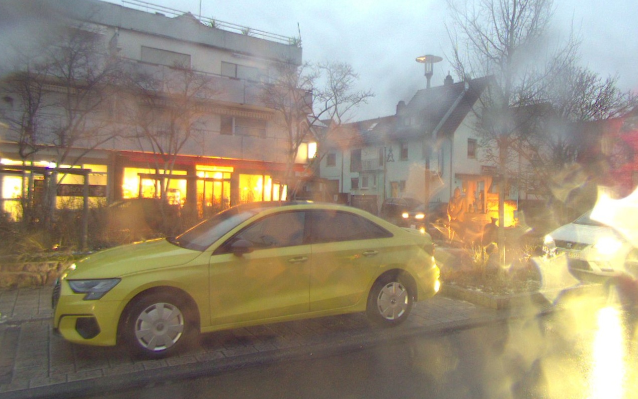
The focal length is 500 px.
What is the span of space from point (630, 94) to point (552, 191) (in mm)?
5726

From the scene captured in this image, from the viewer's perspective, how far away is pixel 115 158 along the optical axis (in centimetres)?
2444

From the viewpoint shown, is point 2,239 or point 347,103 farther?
point 347,103

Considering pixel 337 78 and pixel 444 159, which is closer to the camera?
pixel 337 78

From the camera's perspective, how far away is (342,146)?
1896 inches

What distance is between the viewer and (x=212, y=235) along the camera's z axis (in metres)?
5.08

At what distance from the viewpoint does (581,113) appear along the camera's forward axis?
17.0 meters

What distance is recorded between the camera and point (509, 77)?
25.5ft

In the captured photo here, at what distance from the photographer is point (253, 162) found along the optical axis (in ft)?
88.0

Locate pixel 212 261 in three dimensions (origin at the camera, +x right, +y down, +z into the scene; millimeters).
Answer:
(-1053, 586, 5012)

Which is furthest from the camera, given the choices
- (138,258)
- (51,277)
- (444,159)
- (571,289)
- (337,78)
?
(444,159)

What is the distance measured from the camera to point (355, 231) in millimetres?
5807

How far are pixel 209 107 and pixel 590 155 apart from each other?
18383mm

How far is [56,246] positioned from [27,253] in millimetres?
842

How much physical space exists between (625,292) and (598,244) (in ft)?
4.04

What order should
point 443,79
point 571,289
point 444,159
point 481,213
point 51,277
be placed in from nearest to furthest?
point 571,289 → point 51,277 → point 443,79 → point 481,213 → point 444,159

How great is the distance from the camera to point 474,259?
840cm

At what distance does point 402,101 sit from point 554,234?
38329mm

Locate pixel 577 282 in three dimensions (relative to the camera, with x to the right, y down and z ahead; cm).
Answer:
(439, 136, 816)

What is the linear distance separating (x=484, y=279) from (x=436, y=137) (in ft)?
99.1

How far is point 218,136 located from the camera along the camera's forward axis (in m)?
25.6

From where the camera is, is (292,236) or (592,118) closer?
(292,236)

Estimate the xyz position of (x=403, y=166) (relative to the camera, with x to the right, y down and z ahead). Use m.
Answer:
(6.98, -2.58, 40.11)
